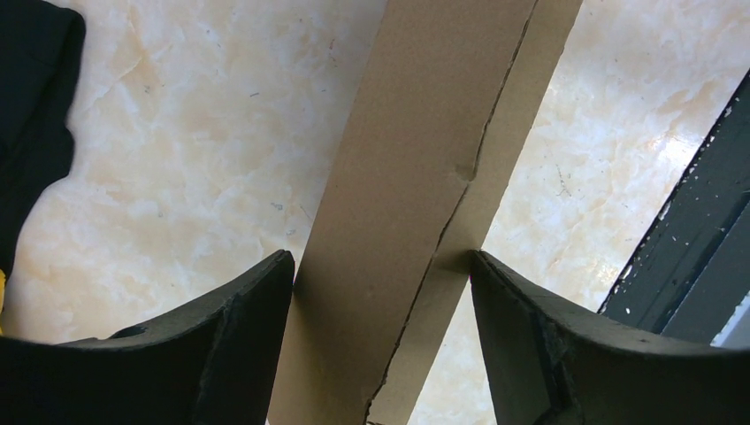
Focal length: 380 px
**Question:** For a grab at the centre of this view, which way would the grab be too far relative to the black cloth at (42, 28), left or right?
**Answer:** right

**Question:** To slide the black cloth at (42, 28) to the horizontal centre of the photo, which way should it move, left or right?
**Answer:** right

